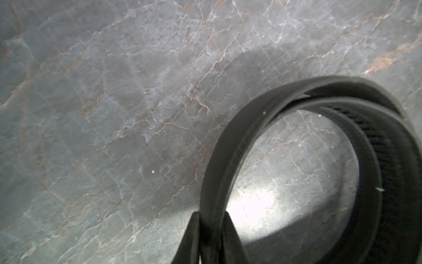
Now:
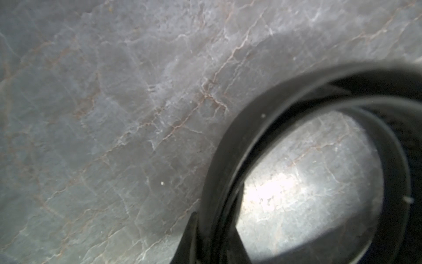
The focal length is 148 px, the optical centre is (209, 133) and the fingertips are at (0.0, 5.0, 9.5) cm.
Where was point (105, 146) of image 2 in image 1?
[105, 138]
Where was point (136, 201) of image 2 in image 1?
[130, 187]
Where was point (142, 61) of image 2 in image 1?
[140, 69]
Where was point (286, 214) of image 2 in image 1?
[259, 201]
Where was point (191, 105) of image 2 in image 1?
[179, 106]
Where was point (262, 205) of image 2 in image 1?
[239, 192]
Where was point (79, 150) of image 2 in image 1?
[82, 141]
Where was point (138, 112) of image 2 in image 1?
[134, 111]
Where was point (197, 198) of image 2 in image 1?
[182, 186]
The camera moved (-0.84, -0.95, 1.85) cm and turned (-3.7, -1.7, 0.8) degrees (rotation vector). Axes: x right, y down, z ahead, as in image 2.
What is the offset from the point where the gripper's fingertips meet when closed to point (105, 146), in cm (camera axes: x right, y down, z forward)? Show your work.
Match in image 1: (105, 138)
Lens distortion: small
Corrected for the turn = (105, 138) rotated by (3.7, 1.7, -0.8) degrees = (111, 130)
Disparity in y = 130 − 146 = -16 px
Pixels from centre = 130 − 133 = -3 px
Depth = (focal length × move down − pixels from centre × move ahead) / disparity = (148 × (-0.95) − (-3) × 1.85) / (-16) = (-140.6 − (-5.55)) / (-16) = -135.05 / (-16) = 8.4 cm
Right of the camera = (x − centre x) × depth / focal length = (105 − 209) × 8.4 / 148 = -5.9 cm
Down from the camera = (y − centre y) × depth / focal length = (146 − 133) × 8.4 / 148 = 0.7 cm
Offset = (right, down, depth) − fingertips = (-5.9, 0.7, 8.4) − (0.0, 5.0, 9.5) = (-5.9, -4.3, -1.1) cm
Between the fingers? no
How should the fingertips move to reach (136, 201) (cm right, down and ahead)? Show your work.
Match in image 1: (130, 187)
Lens distortion: small
Corrected for the turn = (130, 187) rotated by (3.7, 1.7, -0.8) degrees = (138, 177)
Disparity in y = 177 − 201 = -24 px
Pixels from centre = 177 − 133 = 44 px
Depth = (focal length × move down − pixels from centre × move ahead) / disparity = (148 × (-0.95) − 44 × 1.85) / (-24) = (-140.6 − 81.4) / (-24) = -222 / (-24) = 9.2 cm
Right of the camera ≈ -4.6 cm
Down from the camera ≈ 4.0 cm
Offset = (right, down, depth) − fingertips = (-4.6, 4.0, 9.2) − (0.0, 5.0, 9.5) = (-4.6, -1.0, -0.3) cm
Between the fingers? maybe
